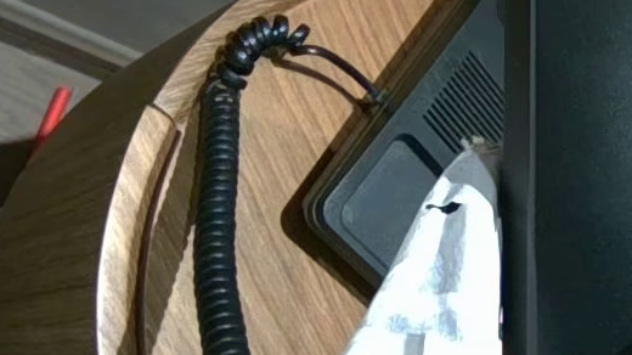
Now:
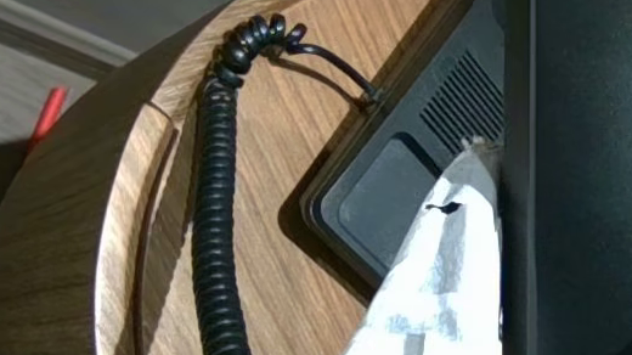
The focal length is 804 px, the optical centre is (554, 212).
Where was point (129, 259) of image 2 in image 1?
[131, 261]
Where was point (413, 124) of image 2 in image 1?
[416, 125]
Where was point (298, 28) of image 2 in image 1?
[301, 29]
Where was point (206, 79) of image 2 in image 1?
[208, 80]
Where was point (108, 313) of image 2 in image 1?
[110, 315]
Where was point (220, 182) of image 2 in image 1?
[223, 185]
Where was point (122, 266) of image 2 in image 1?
[124, 269]
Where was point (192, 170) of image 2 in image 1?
[195, 172]
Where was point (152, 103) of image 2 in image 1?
[155, 105]
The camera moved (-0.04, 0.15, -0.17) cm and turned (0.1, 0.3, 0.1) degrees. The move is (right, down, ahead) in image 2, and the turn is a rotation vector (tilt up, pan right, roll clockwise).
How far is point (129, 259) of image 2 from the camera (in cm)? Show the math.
In image 1: (131, 261)
Lens distortion: small
Corrected for the turn = (131, 261) rotated by (-0.1, -0.3, -0.1) degrees = (126, 263)
Disparity in y = 263 - 259 = 4 px, too small to triangulate
Depth: about 31.5 cm
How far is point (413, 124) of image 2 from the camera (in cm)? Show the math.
In image 1: (416, 125)
Lens distortion: small
Corrected for the turn = (416, 125) rotated by (-0.1, -0.3, -0.1) degrees = (412, 127)
Disparity in y = 127 - 124 = 3 px, too small to triangulate
Depth: about 41.2 cm
